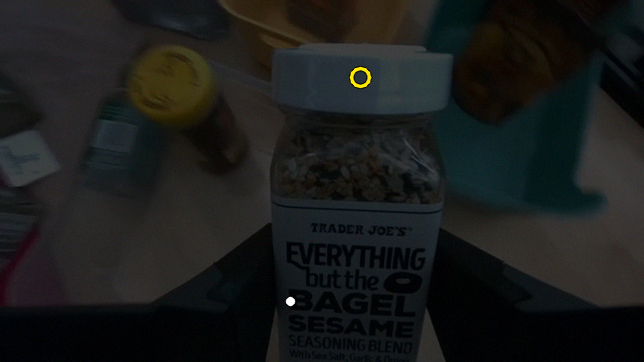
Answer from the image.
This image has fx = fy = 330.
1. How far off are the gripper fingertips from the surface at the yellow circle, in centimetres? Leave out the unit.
5.9
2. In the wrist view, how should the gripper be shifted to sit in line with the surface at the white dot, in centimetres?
left: 1.8 and down: 0.3
